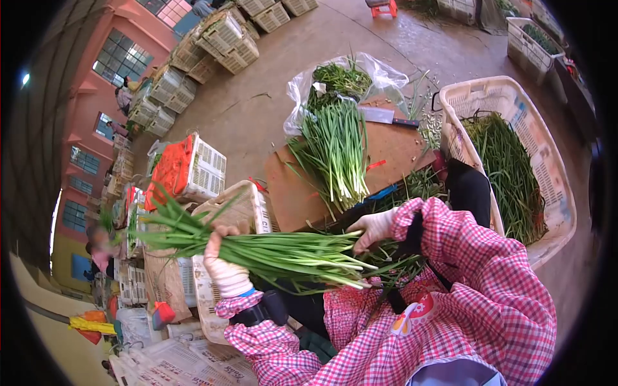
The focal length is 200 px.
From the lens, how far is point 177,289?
885 mm

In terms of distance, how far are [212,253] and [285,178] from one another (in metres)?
0.510

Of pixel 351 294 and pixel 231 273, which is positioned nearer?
pixel 231 273

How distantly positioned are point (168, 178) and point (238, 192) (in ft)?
2.377

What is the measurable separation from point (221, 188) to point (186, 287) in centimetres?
74.4

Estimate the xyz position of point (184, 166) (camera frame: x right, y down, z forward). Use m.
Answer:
(-0.724, -0.137, 1.062)

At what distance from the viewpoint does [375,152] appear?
64.8cm

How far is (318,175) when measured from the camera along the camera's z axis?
2.279ft

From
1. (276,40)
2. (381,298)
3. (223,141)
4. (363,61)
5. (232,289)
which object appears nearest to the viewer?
(232,289)

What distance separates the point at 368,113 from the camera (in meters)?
0.702

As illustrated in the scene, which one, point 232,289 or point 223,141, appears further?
point 223,141

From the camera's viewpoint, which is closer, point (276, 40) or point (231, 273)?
point (231, 273)

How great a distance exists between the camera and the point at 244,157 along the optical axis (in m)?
1.461

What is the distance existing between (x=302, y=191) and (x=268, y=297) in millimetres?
452

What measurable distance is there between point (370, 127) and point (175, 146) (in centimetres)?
135.8

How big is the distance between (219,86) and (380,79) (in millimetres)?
2366

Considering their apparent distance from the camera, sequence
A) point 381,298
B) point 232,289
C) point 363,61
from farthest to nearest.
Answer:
1. point 363,61
2. point 381,298
3. point 232,289

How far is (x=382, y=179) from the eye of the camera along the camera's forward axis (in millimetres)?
603

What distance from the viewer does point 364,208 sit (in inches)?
28.87

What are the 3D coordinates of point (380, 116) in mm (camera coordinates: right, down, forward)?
(294, -270, 669)

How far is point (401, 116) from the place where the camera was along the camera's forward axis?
630mm

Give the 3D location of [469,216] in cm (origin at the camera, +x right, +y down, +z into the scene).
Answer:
(30.4, 5.2, 26.3)

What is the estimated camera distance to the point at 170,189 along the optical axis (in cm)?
111.7
